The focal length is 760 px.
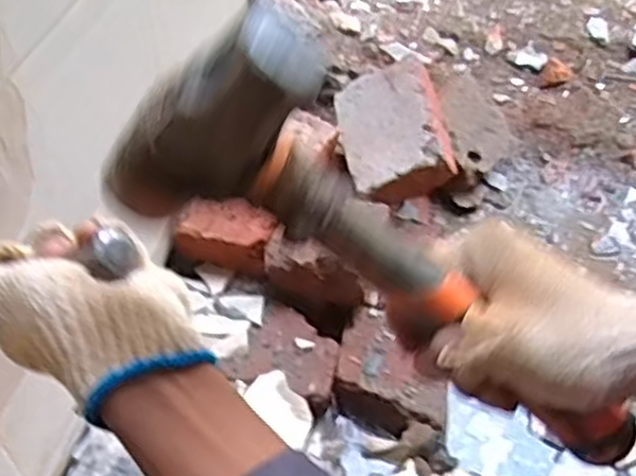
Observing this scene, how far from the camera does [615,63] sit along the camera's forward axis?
1.033 metres

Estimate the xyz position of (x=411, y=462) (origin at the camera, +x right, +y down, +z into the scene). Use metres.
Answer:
(0.083, 0.201, 0.685)

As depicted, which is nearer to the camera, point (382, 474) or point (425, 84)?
point (382, 474)

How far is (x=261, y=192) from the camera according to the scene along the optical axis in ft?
0.981

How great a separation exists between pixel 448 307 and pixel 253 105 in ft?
0.427

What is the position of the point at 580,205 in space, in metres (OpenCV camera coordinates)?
(0.316, -0.040, 0.912)

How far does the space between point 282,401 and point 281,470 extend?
14.38 inches

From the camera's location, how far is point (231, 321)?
2.438 feet

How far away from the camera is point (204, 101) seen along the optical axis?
0.272 m

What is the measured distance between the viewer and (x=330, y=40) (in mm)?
993

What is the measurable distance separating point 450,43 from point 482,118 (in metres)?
0.205

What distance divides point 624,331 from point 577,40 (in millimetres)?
816

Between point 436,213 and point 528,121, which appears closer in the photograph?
point 436,213

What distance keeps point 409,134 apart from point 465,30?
35.2 cm

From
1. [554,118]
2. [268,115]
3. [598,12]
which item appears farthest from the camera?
[598,12]

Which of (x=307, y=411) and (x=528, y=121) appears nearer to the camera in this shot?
(x=307, y=411)

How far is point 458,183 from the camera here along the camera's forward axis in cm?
88.4

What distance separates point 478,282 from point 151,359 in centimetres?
14.9

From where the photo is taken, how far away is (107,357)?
328 mm

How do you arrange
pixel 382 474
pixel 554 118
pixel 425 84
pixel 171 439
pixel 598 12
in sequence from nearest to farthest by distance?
1. pixel 171 439
2. pixel 382 474
3. pixel 425 84
4. pixel 554 118
5. pixel 598 12

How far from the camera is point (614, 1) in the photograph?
1130 millimetres

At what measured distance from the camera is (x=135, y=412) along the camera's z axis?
1.070 ft

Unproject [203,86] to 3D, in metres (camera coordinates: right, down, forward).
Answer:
(-0.041, -0.054, 0.269)
